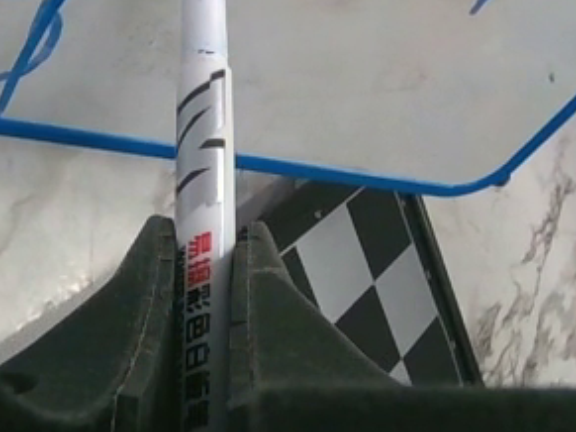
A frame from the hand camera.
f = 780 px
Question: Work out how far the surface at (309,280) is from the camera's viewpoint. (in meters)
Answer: 0.29 m

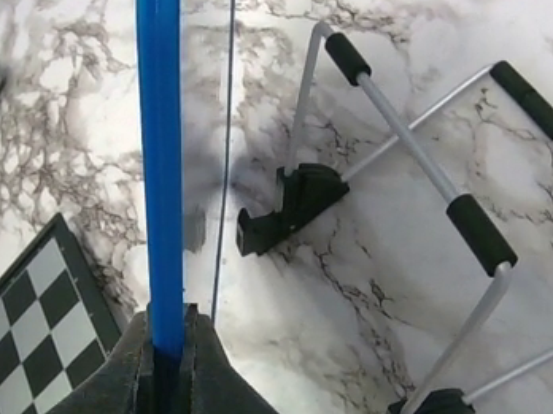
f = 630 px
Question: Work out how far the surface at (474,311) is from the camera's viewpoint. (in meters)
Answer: 0.31 m

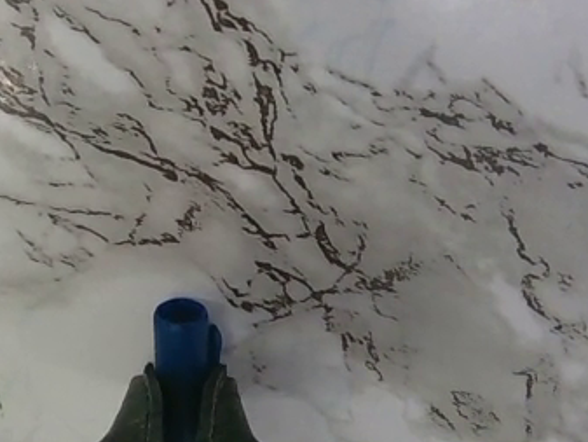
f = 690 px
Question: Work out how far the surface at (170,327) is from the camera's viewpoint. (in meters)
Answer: 0.13 m

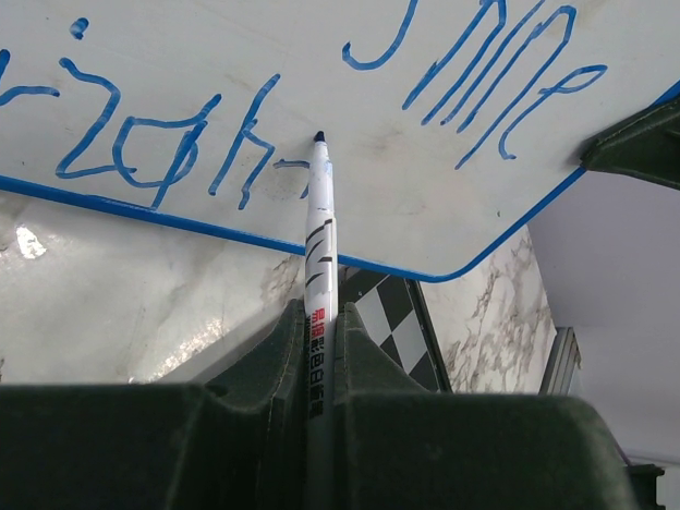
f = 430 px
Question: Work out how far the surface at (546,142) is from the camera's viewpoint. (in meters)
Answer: 0.18 m

